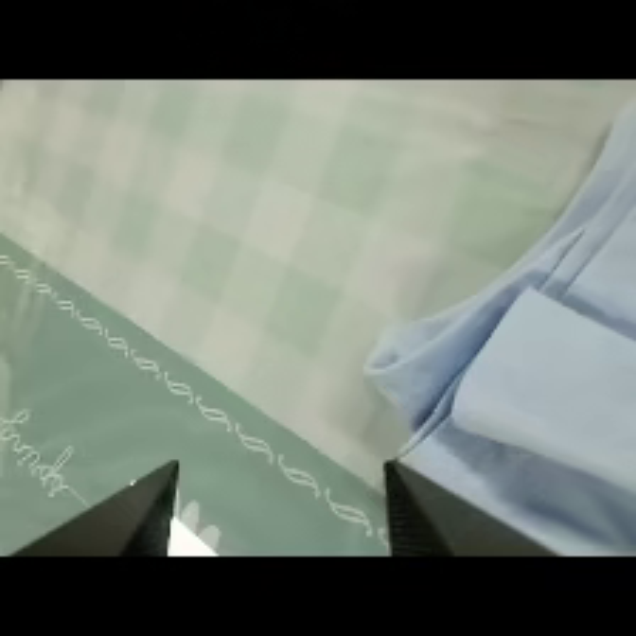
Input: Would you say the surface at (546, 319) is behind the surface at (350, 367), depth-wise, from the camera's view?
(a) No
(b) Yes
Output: (a)
